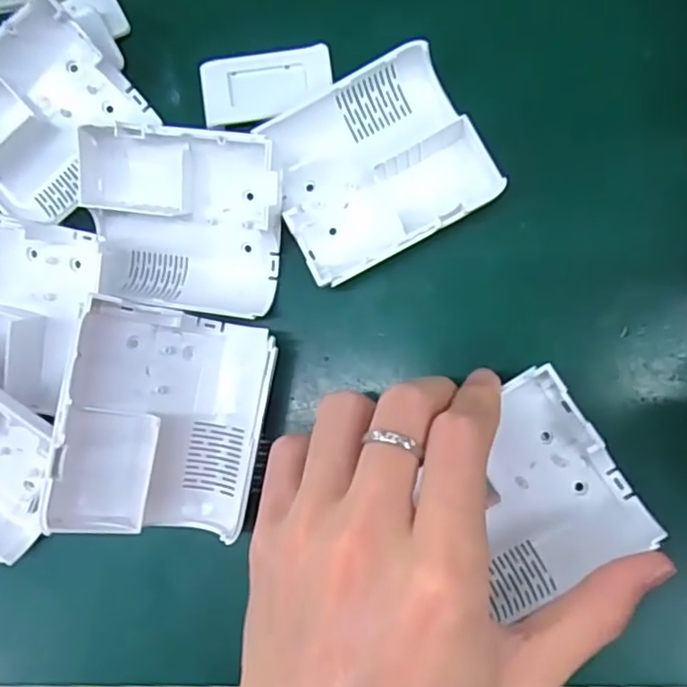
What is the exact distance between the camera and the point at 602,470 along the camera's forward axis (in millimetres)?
217

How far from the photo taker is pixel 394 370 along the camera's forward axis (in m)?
0.246

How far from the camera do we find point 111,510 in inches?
8.65

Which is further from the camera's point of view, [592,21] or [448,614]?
[592,21]

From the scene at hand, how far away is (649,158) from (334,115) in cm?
12.5

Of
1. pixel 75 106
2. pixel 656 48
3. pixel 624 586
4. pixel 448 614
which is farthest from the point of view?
pixel 75 106

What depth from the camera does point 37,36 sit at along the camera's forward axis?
0.256 metres

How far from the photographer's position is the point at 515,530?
224mm

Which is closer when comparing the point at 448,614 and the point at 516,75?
the point at 448,614

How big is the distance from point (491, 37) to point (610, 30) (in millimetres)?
47

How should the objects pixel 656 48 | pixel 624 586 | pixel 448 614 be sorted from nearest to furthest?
pixel 448 614 < pixel 624 586 < pixel 656 48

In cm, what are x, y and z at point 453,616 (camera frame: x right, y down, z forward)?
(2.8, 6.9, 15.8)

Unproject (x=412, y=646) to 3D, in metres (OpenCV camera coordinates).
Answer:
(0.018, 0.077, 0.159)

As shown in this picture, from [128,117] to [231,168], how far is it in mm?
63

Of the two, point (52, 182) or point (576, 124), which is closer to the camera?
point (576, 124)

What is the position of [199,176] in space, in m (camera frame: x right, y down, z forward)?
(-0.057, -0.066, 0.248)

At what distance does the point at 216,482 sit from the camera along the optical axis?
0.241 meters

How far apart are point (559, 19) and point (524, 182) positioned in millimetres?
70

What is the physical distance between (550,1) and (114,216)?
20.0 centimetres

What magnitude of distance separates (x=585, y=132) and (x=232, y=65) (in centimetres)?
14.8

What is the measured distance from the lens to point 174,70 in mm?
273

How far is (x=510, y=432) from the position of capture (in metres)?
0.227

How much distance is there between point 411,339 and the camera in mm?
247
